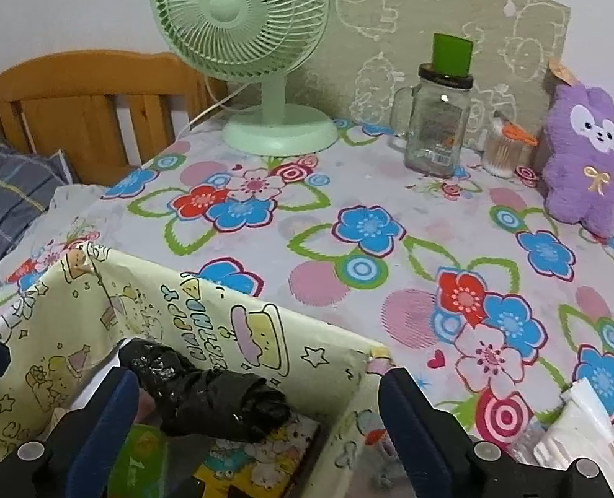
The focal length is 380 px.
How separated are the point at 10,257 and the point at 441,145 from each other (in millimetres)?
651

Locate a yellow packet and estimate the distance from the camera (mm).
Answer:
(260,468), 179 mm

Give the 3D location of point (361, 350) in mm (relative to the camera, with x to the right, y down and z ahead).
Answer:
(25, 46, 169)

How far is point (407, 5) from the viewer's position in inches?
18.87

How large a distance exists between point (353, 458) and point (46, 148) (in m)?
1.13

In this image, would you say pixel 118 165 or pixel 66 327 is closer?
pixel 66 327

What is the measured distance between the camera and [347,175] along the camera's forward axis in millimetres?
477

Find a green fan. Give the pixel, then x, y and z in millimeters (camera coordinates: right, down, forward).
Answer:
(242, 10), at (-60, -258, 349)

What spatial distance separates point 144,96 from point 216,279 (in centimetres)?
55.7

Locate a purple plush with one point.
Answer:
(583,158)

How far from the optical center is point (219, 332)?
201mm

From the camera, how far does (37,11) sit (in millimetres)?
635

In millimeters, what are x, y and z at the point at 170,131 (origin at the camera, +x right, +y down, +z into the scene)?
(-283, -255, 748)

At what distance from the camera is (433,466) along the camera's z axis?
74 mm

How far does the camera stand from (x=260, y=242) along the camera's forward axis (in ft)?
1.22

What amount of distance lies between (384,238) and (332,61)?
1.168ft

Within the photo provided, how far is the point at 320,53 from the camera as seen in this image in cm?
57.6

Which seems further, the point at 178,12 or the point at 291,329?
the point at 178,12

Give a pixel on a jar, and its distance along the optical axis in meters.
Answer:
(438, 128), 0.445 meters

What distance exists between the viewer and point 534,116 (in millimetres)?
506

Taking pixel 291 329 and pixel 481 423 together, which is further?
pixel 481 423
